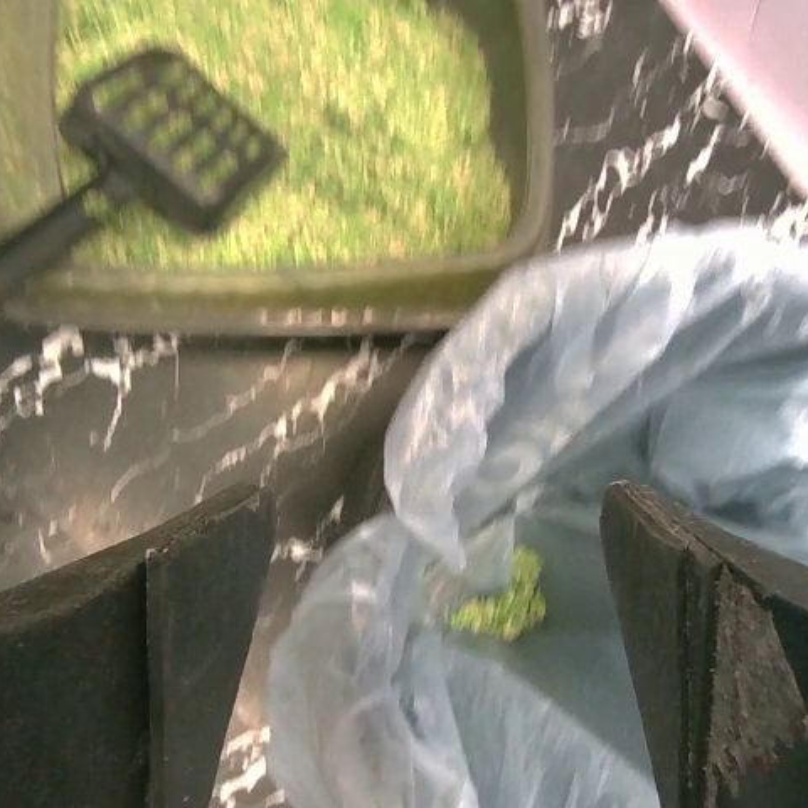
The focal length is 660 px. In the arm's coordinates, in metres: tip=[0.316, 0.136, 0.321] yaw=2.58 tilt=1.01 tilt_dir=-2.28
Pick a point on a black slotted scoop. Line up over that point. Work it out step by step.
Black slotted scoop: pixel (169, 142)
Going straight down, the gripper lands at: (394, 485)
Error right in the picture ~ -0.091 m
Error up in the picture ~ 0.185 m
Picture right, in the arm's axes = (cos(yaw), sin(yaw)) = (cos(2.58), sin(2.58)) = (-0.846, 0.533)
Picture up, in the arm's axes = (-sin(yaw), cos(yaw)) = (-0.533, -0.846)
Move = error right * picture right + error up * picture up = -0.091 * (-0.846, 0.533) + 0.185 * (-0.533, -0.846) = (-0.022, -0.205) m
Target = tip + move = (0.316, 0.136) + (-0.022, -0.205) = (0.294, -0.069) m
Distance to move = sqrt((-0.022)**2 + (-0.205)**2) = 0.206 m
Lined up before the move (within 0.02 m)? 0.206 >= 0.02, so no
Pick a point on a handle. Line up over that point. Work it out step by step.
Handle: pixel (37, 244)
Going straight down, the gripper lands at: (394, 485)
Error right in the picture ~ -0.142 m
Error up in the picture ~ 0.113 m
Picture right, in the arm's axes = (cos(yaw), sin(yaw)) = (cos(2.58), sin(2.58)) = (-0.846, 0.533)
Picture up, in the arm's axes = (-sin(yaw), cos(yaw)) = (-0.533, -0.846)
Move = error right * picture right + error up * picture up = -0.142 * (-0.846, 0.533) + 0.113 * (-0.533, -0.846) = (0.060, -0.171) m
Target = tip + move = (0.316, 0.136) + (0.060, -0.171) = (0.376, -0.035) m
Distance to move = sqrt(0.060**2 + (-0.171)**2) = 0.181 m
Lined up before the move (within 0.02 m)? 0.181 >= 0.02, so no
